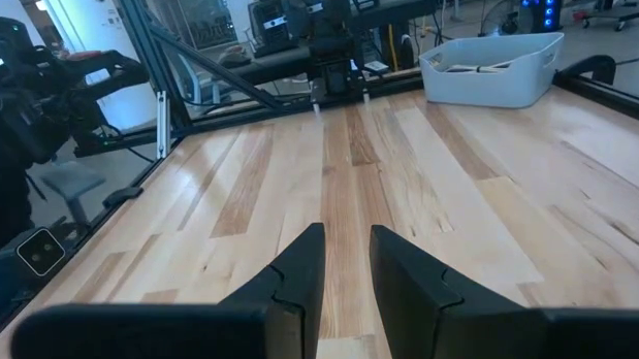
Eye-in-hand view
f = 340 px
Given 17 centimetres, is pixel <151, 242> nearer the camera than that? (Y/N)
N
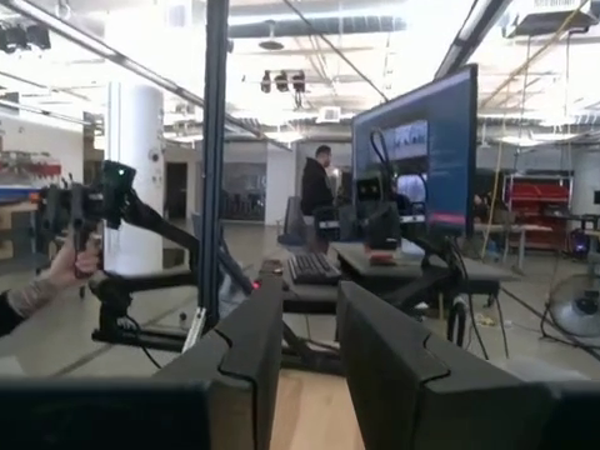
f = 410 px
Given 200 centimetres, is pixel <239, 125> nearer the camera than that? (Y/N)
N
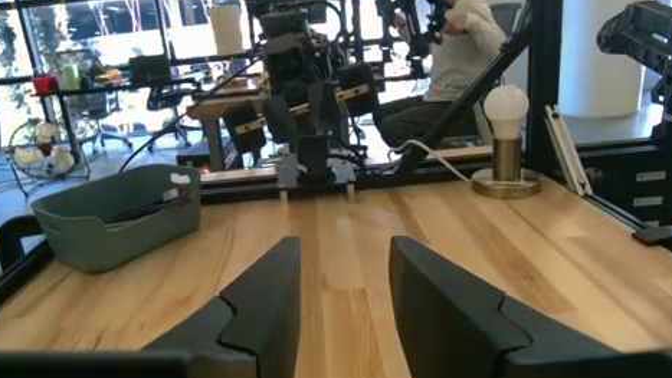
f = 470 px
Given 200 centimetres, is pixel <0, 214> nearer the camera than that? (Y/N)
N
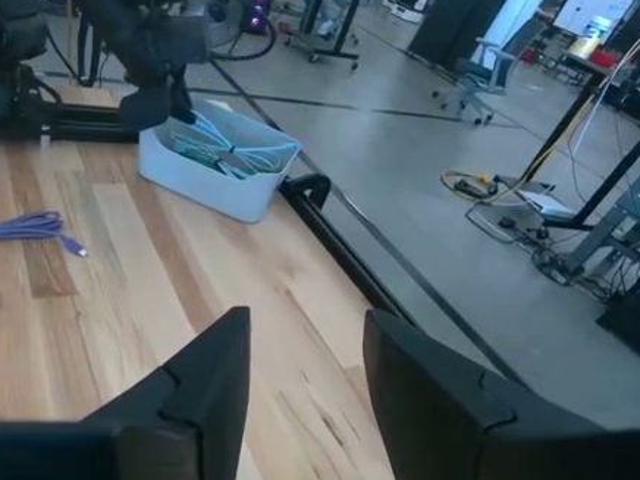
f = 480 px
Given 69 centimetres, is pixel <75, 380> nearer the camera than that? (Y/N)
Y
